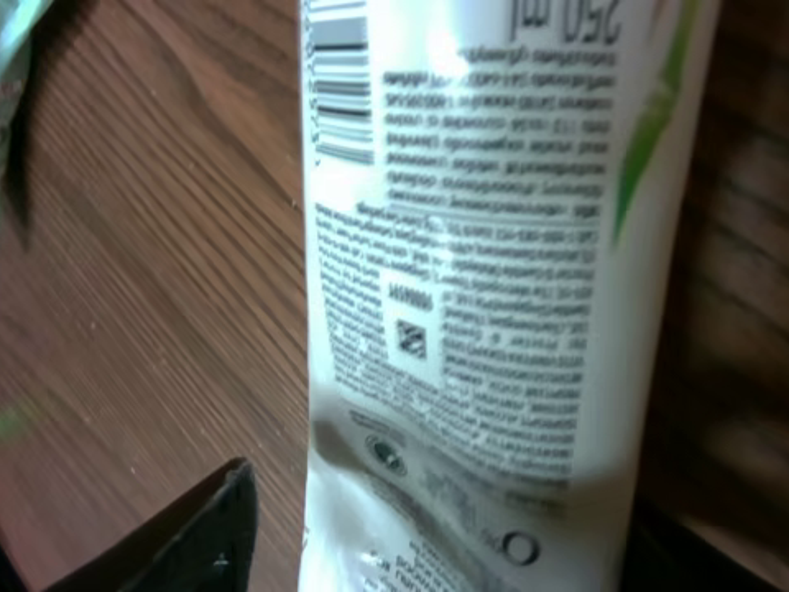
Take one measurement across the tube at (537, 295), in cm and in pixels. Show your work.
Physical span ~ 4.4 cm
Opposite edges: (309, 295), (664, 296)
Span in the image = sqrt((664 - 309)**2 + (296 - 295)**2) = 355 px
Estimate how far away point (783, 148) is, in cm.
7.3
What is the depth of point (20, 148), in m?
0.198
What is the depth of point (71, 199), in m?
0.186
